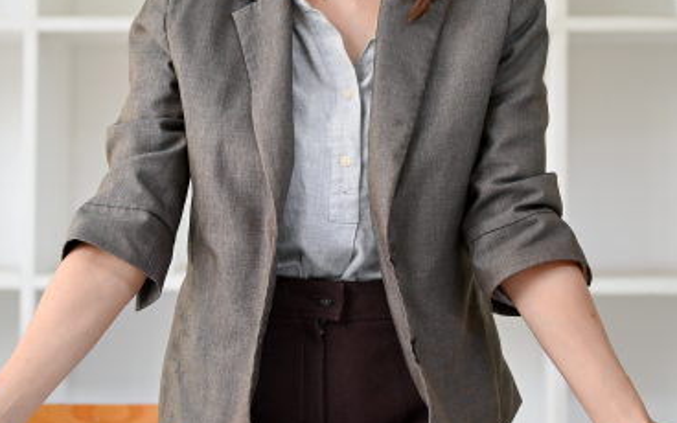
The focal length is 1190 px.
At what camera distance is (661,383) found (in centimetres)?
296

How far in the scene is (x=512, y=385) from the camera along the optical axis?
1629mm

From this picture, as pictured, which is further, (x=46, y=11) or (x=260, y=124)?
(x=46, y=11)

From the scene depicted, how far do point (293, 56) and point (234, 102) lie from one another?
107 millimetres

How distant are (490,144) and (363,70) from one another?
18cm

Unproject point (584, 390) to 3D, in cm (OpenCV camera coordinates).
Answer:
(26, 19, 132)

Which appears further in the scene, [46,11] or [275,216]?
[46,11]

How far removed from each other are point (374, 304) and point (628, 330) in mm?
1647

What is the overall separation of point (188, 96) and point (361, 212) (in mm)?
256

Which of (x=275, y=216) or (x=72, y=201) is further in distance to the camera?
(x=72, y=201)

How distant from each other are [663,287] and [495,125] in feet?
4.06

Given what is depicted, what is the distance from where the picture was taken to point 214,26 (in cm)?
148

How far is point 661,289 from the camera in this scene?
8.43 feet

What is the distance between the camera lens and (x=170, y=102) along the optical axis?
150 cm

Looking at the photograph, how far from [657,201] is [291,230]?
168cm

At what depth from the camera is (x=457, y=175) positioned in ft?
4.72

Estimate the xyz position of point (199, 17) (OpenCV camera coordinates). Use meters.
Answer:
(-0.18, -0.24, 1.48)

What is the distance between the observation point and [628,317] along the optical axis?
9.64 ft

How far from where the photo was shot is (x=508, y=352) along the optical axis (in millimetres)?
2909

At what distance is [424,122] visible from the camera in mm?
1435

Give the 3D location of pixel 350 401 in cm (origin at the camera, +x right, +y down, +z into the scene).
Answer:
(1, 23, 144)
